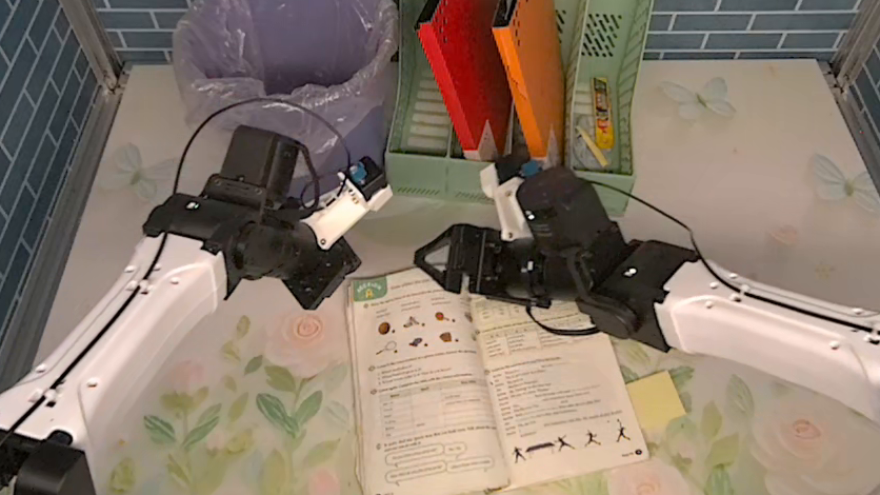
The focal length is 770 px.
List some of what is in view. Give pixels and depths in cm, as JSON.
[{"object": "red folder", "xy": [463, 34], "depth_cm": 87.3}, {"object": "orange folder", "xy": [526, 33], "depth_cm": 89.0}, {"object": "purple trash bin", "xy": [303, 43], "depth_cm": 101.3}, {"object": "pens in organizer", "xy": [601, 88], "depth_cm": 119.0}]
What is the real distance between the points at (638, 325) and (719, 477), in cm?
33.9
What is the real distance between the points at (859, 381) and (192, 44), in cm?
73.3
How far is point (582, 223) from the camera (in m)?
0.652
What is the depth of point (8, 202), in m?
0.993
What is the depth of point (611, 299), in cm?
63.8
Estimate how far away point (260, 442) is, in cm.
86.1
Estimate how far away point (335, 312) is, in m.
0.959
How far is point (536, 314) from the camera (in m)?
0.733
